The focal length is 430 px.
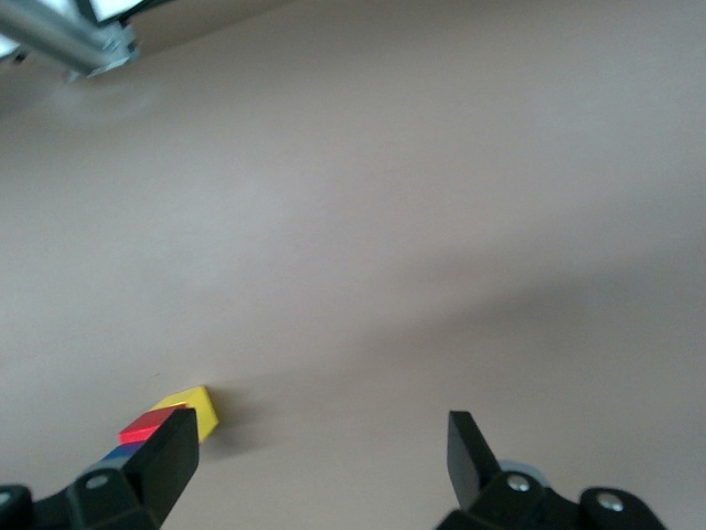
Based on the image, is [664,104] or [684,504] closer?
[664,104]

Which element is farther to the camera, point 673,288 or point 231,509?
point 231,509

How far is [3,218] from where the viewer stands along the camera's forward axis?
18.92 inches

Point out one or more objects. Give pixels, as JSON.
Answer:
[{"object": "yellow cube", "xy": [196, 406]}]

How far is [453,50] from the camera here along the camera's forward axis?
437 mm

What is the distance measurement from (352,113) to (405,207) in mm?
113

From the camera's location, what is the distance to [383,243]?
459 millimetres

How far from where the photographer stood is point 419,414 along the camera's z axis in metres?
0.474

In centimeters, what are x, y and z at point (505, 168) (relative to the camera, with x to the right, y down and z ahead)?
(15.6, -10.3, 44.4)

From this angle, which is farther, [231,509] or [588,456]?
[231,509]

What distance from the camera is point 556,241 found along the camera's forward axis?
0.448m

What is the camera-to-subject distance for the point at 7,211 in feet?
1.574

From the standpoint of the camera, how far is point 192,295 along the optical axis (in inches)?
18.78

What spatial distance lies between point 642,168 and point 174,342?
53.7cm

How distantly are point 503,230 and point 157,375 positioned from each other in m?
0.419

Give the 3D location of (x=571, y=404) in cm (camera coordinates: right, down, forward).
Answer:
(23.6, 15.0, 46.2)

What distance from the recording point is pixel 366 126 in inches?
17.67

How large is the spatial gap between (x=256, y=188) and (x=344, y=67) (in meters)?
0.157
